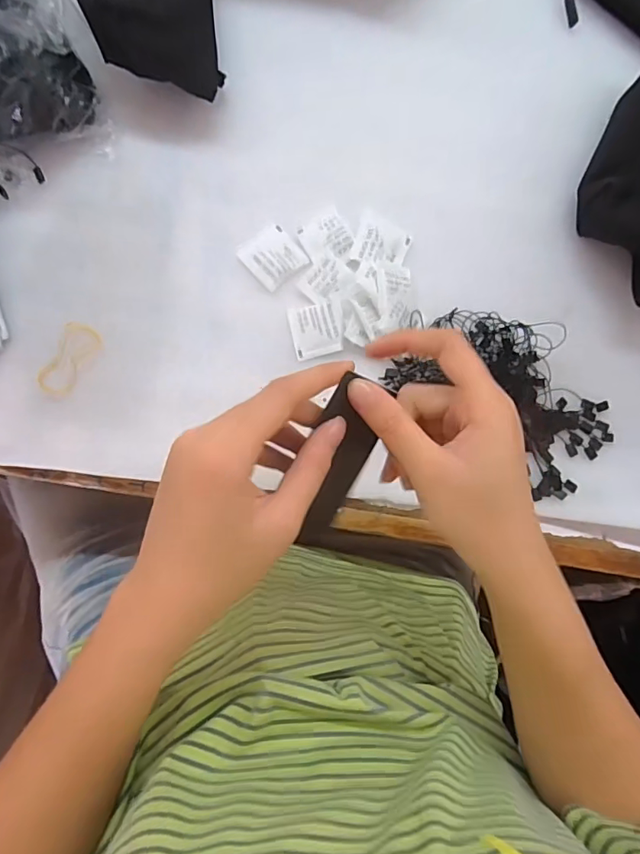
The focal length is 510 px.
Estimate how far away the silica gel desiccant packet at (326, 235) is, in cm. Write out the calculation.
Edges: (297, 234), (353, 235)
Real span: about 4.3 cm
Span in the image = sqrt((353 - 297)^2 + (235 - 234)^2) = 56 px
Depth = focal length * real span / span in the image = 510 * 4.3 / 56 = 39.2 cm
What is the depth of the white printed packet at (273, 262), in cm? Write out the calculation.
Edges: (255, 236), (289, 279)
Real span: about 4.3 cm
Span in the image = sqrt((289 - 255)^2 + (279 - 236)^2) = 55 px
Depth = focal length * real span / span in the image = 510 * 4.3 / 55 = 39.9 cm
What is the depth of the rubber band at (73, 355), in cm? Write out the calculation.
Edges: (89, 326), (49, 396)
Real span: about 5.8 cm
Span in the image = sqrt((89 - 49)^2 + (396 - 326)^2) = 81 px
Depth = focal length * real span / span in the image = 510 * 5.8 / 81 = 36.5 cm
